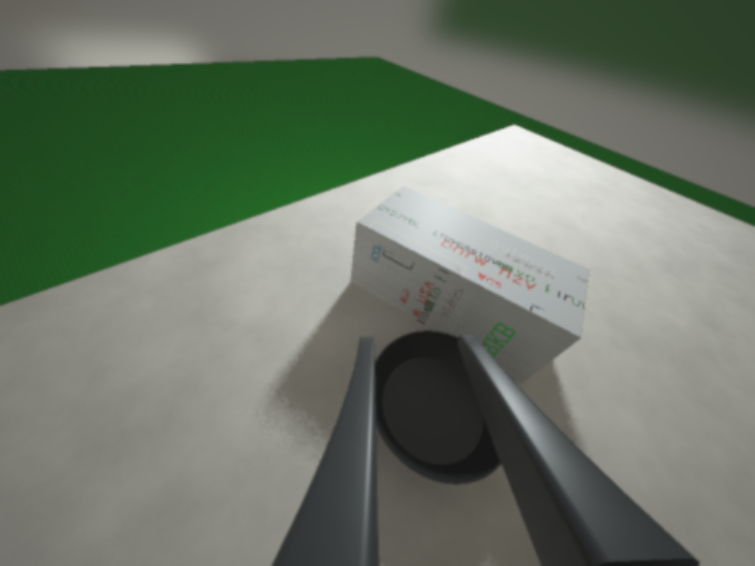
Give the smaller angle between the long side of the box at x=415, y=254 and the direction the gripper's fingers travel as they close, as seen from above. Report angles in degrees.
34
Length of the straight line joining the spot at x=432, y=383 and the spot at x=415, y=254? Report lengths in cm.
10.9
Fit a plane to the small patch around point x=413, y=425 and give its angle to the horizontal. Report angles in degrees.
0
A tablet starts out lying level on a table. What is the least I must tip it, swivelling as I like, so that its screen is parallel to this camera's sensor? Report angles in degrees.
42
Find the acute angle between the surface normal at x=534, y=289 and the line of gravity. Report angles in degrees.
0
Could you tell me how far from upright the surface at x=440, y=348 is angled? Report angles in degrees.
30
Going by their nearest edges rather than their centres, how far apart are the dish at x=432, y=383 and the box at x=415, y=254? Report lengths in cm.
1.1
